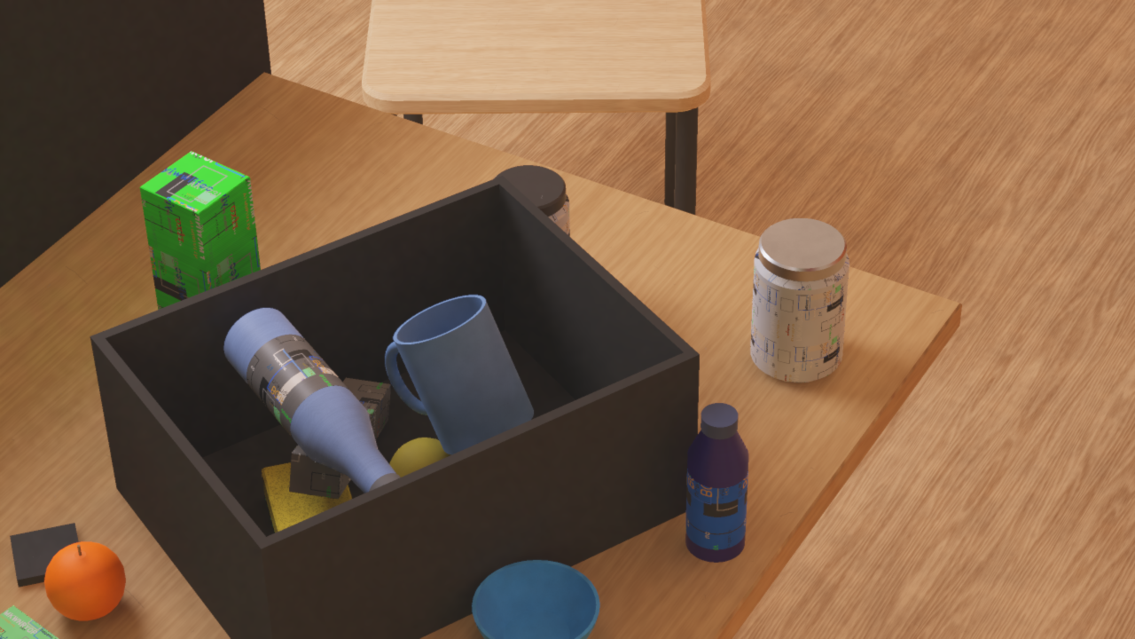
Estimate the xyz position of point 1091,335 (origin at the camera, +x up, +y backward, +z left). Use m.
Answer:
(-0.022, -3.408, -0.727)

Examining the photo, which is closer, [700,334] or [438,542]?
[438,542]

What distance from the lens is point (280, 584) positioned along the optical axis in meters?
1.855

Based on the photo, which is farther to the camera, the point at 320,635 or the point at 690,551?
the point at 690,551

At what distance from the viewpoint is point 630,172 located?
3721 millimetres

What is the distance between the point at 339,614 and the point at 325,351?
1.072 ft

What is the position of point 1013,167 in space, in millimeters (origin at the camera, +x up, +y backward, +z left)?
(230, -3719, -675)

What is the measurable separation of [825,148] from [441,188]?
4.619 ft

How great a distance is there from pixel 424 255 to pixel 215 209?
0.632ft

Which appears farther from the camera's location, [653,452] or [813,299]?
[813,299]

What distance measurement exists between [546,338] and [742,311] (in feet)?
0.679

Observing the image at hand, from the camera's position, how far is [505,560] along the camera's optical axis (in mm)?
1992

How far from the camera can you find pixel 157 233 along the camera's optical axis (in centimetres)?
213.4

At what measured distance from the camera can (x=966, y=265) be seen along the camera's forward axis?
11.589 ft

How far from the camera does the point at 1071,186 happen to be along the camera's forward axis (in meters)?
3.678

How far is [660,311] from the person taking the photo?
2.306 m

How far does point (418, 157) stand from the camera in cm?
250.4
